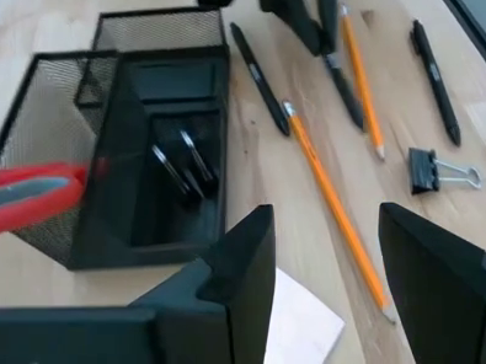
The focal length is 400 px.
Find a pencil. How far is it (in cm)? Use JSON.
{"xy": [326, 187], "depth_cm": 28.7}
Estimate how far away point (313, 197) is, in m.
0.289
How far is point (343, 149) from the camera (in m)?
0.312
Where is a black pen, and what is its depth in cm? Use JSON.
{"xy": [420, 39], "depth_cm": 36.9}
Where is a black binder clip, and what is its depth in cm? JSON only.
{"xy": [425, 177], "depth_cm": 28.3}
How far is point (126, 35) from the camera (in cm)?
34.8
